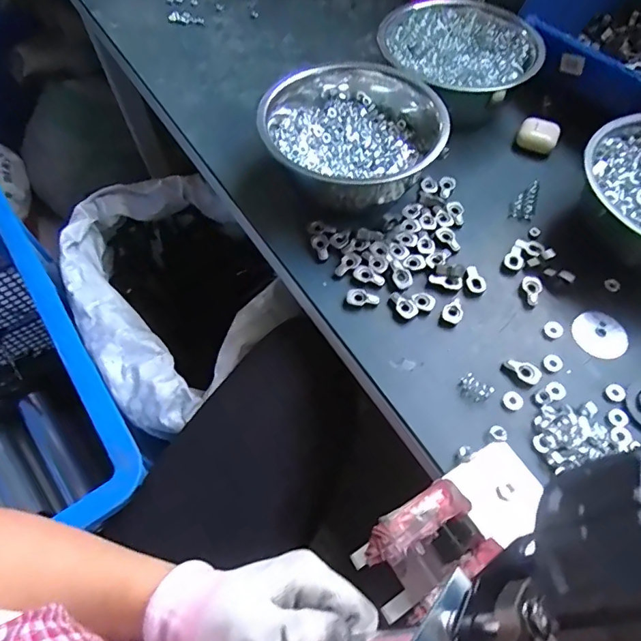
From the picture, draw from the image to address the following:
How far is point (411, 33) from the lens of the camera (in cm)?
51.9

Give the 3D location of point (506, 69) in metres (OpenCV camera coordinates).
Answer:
(0.203, -0.274, 0.500)

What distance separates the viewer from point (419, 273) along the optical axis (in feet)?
1.435

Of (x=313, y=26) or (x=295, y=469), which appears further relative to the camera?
(x=313, y=26)

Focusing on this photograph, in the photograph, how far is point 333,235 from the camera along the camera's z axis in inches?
17.82

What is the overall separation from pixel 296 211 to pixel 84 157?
2.522 feet

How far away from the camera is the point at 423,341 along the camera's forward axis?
0.412 metres

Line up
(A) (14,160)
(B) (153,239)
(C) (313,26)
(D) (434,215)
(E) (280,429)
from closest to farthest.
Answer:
(D) (434,215)
(E) (280,429)
(C) (313,26)
(B) (153,239)
(A) (14,160)

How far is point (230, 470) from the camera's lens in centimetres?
51.7

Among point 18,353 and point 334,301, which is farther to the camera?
point 18,353

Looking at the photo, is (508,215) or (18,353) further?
(18,353)

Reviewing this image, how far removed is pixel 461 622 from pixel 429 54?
53.6 centimetres

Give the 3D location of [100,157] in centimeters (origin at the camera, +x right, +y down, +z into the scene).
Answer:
(-48.6, -36.1, 101.1)

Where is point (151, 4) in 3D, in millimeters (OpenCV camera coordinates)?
(-235, -437, 633)

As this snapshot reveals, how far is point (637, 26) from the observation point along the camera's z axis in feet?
1.921

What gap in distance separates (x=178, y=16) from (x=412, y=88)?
0.393 metres

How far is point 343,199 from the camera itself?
0.453m

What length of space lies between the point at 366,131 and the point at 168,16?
354mm

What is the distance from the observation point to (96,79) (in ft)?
3.091

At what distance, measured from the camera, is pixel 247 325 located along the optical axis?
56.9cm

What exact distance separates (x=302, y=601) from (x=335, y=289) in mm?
267

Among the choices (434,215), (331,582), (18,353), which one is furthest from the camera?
(18,353)

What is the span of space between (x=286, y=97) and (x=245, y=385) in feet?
0.998
